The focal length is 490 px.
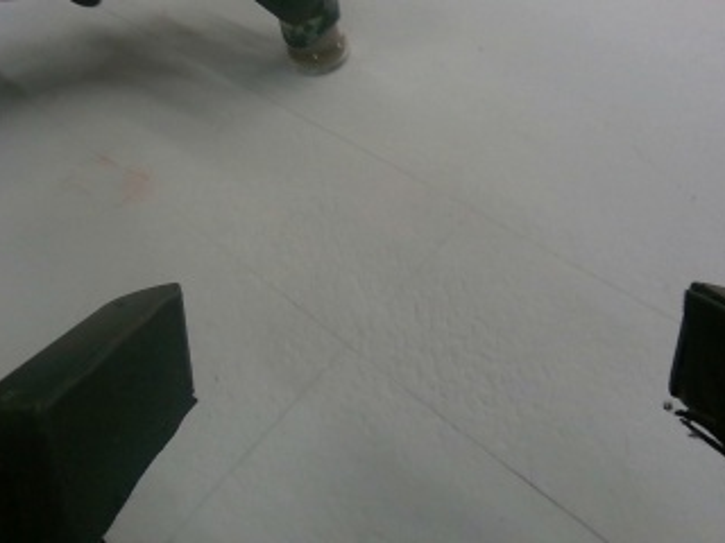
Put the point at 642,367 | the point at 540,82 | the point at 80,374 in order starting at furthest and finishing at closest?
the point at 540,82 → the point at 642,367 → the point at 80,374

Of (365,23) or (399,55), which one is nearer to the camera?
(399,55)

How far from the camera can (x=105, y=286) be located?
0.238 m

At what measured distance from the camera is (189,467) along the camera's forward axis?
0.188 m

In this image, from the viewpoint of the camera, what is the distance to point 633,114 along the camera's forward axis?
0.274m

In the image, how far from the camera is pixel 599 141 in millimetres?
264

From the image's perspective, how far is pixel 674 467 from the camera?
0.565ft

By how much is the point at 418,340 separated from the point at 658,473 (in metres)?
0.101

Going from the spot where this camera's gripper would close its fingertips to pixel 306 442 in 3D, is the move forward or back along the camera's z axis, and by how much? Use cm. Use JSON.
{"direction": "forward", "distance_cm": 7.8}

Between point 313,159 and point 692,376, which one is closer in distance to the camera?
point 692,376

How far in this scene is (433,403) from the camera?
19.3cm

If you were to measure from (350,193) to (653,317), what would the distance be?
15.3 cm

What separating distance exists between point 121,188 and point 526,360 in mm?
226

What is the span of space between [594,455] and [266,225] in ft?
0.582

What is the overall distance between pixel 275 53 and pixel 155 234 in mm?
157

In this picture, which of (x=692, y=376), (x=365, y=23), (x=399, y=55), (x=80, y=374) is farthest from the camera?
(x=365, y=23)

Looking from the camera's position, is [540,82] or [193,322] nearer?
[193,322]

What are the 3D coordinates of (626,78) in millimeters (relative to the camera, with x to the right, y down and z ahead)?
(161, -118, 291)

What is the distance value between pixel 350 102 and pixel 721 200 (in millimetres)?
207

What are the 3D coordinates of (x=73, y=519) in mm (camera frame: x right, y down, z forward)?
(-35, 30, 61)

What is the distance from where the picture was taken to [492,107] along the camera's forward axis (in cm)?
28.6

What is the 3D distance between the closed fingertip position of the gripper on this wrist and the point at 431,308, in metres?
0.106

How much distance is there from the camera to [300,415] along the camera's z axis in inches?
7.69

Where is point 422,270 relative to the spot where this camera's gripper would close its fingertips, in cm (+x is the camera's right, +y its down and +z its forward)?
(1.4, -0.7, 11.6)

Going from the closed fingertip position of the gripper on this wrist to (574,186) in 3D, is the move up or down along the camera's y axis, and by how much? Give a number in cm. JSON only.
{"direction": "up", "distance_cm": 5.0}

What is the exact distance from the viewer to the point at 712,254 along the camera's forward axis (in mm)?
219

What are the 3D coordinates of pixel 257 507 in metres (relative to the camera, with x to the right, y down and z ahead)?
(-0.038, 0.085, 0.178)
